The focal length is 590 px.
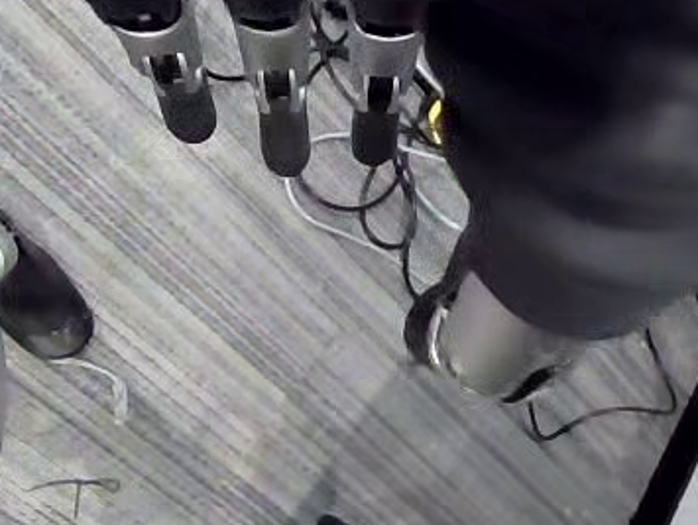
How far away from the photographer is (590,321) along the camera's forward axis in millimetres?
96

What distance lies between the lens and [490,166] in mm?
78

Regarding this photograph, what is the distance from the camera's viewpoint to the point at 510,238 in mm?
85

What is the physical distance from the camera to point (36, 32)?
56.6 centimetres

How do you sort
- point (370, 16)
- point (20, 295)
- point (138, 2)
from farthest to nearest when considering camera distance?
point (20, 295)
point (370, 16)
point (138, 2)

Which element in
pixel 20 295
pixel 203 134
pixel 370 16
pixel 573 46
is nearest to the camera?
pixel 573 46

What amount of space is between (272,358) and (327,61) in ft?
1.175

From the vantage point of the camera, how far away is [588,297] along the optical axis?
8.8cm

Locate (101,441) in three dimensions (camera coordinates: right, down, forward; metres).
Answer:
(-0.239, 0.172, 0.577)

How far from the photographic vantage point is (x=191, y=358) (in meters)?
0.619

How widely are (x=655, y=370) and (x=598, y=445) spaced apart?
165 millimetres

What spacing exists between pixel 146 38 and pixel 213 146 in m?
0.536

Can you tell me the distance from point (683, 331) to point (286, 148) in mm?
946

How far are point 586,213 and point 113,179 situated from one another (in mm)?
587

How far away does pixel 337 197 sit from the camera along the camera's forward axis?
0.701 meters

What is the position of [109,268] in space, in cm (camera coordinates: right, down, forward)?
(-23.7, 0.6, 58.5)

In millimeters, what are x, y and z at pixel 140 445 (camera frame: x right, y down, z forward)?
(-206, 181, 593)

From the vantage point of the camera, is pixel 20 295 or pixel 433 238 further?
pixel 433 238

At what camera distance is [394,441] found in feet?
2.349

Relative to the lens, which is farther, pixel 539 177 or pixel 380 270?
pixel 380 270

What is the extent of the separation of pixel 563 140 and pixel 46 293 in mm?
560

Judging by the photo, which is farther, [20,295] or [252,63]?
[20,295]

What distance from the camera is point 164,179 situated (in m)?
0.615
